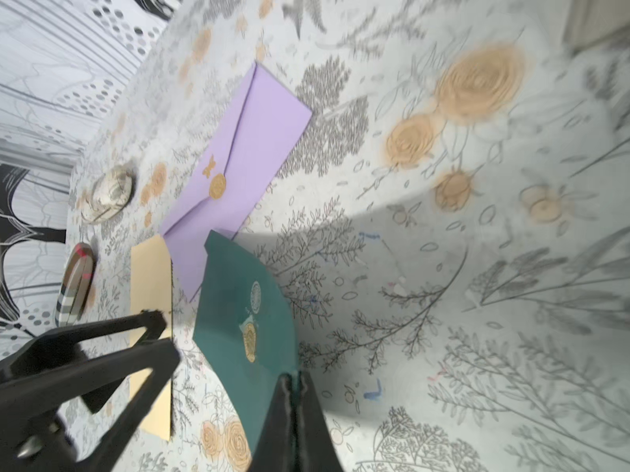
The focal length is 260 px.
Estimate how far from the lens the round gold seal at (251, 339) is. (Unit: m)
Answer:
0.196
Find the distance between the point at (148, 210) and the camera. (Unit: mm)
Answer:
359
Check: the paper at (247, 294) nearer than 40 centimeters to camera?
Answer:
yes
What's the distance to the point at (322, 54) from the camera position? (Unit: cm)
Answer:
21.3
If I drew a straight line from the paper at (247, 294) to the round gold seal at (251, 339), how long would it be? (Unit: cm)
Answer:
3.2
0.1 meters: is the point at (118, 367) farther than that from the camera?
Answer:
yes
